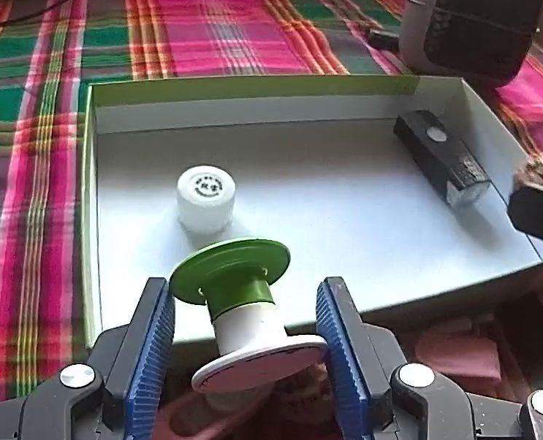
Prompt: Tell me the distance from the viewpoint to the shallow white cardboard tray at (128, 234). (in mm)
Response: Approx. 201 mm.

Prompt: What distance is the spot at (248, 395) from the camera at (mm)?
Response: Approx. 146 mm.

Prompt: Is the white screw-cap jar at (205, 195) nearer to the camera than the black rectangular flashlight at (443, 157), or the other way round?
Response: The white screw-cap jar.

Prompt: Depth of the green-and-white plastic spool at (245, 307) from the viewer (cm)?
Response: Approx. 10.6 cm.

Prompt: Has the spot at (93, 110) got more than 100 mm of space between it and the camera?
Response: Yes.

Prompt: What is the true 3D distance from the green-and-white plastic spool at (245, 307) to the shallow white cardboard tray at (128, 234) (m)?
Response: Approx. 0.113 m.

